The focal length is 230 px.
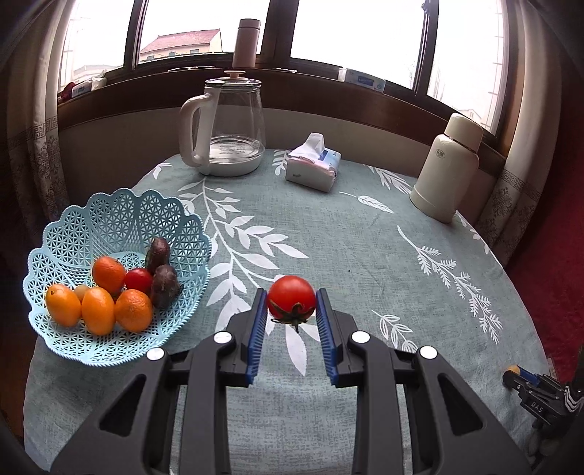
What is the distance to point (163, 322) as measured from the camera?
0.558ft

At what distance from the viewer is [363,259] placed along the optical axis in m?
0.294

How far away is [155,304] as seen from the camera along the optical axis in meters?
0.170

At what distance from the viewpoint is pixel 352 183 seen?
478 millimetres

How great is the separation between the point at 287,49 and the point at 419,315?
79.4cm

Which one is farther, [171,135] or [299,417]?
[171,135]

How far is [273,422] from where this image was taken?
132 millimetres

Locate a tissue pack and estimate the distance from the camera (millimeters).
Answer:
(314,168), 403 millimeters

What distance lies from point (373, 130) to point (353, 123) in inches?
2.77

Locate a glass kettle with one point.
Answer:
[230, 134]

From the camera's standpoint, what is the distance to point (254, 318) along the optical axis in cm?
9.2

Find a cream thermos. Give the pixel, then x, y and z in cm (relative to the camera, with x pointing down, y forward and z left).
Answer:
(448,171), at (-14.3, 37.3, -33.6)

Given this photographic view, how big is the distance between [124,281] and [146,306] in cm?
4.6

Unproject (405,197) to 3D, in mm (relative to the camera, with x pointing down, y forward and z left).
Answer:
(-103, 489, -280)

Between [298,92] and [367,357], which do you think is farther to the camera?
[298,92]

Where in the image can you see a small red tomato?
(138, 280)

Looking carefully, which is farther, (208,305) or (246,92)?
(246,92)

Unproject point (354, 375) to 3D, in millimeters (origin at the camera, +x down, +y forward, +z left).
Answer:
(45, 63, -21)

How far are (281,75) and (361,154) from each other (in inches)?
13.29

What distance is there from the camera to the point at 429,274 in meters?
0.289

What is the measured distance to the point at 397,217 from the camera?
0.390 metres

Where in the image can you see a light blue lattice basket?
(92, 225)
